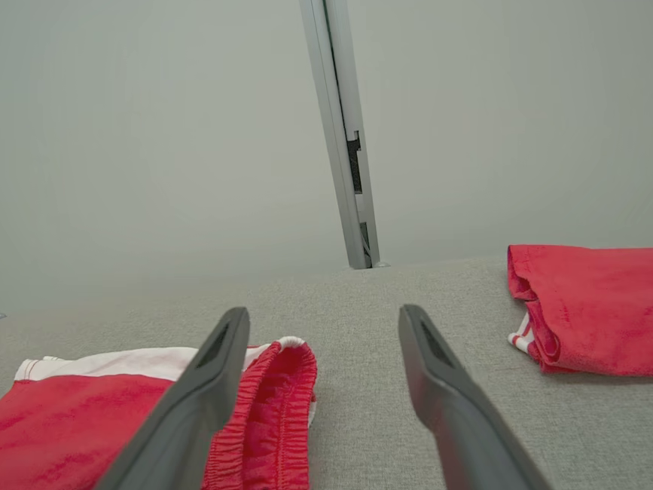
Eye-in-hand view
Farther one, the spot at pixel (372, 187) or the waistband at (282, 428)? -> The spot at pixel (372, 187) is the farther one.
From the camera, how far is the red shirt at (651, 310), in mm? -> Close to 251 mm.
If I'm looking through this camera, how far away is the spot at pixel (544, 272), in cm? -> The camera is 32.9 cm from the spot at pixel (544, 272).
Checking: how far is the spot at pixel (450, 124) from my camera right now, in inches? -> 26.3 in, roughly.
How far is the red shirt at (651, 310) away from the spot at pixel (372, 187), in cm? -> roughly 51.6 cm
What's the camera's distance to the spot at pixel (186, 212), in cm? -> Maybe 77.8 cm.
